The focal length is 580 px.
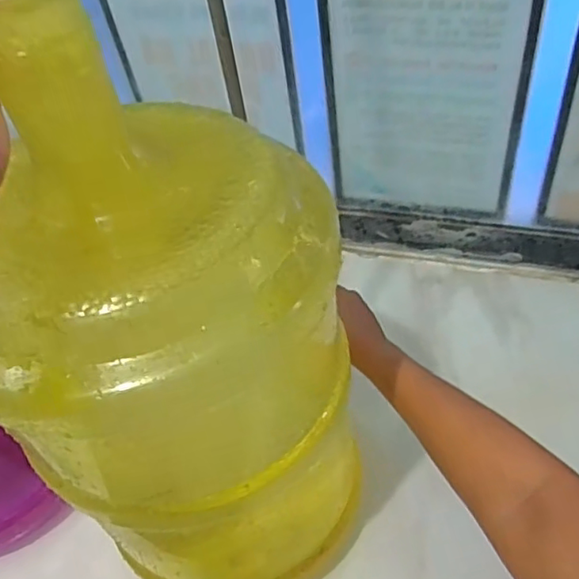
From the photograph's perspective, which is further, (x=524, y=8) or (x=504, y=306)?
(x=504, y=306)

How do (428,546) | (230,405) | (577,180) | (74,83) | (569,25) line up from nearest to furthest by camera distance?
(74,83)
(230,405)
(428,546)
(569,25)
(577,180)

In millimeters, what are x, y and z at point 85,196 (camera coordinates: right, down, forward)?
(-104, -44, 328)

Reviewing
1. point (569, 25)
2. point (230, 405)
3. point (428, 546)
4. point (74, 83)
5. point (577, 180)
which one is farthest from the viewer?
point (577, 180)

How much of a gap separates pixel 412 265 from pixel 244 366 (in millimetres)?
541

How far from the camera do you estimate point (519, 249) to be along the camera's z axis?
31.07 inches

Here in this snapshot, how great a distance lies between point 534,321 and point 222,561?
495mm

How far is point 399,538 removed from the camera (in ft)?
1.818

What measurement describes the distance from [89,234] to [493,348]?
53.7cm

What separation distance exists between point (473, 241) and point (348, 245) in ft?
0.577

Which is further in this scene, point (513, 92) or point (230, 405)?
point (513, 92)

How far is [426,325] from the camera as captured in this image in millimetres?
751

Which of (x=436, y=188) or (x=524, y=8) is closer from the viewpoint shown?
(x=524, y=8)

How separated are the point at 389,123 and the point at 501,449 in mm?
479

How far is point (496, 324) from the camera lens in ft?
2.418

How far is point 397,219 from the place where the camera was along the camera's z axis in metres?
0.830

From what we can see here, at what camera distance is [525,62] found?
0.655m

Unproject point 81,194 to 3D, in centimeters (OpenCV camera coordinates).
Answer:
(-10.5, -4.5, 32.7)

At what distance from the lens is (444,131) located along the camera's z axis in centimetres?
73.1

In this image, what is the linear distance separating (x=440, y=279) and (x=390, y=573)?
419 millimetres

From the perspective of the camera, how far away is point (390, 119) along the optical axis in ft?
2.443

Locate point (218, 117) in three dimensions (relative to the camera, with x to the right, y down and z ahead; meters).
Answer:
(-0.042, -0.102, 0.401)

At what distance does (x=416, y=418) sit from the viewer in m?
0.448
